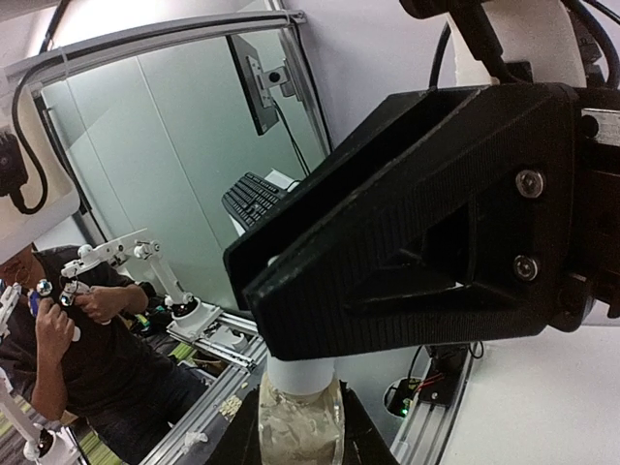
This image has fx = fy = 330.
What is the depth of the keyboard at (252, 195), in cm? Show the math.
Physical size ≈ 13.7 cm
Edge pixels: (232, 215), (268, 181)
Size in pixels = √((268 - 232)² + (215 - 181)²) = 50 px
Distance = focal length · physical size / size in pixels = 330 · 13.7 / 50 = 90.4 cm
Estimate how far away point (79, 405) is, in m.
0.744
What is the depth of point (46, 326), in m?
0.539
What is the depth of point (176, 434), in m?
0.675
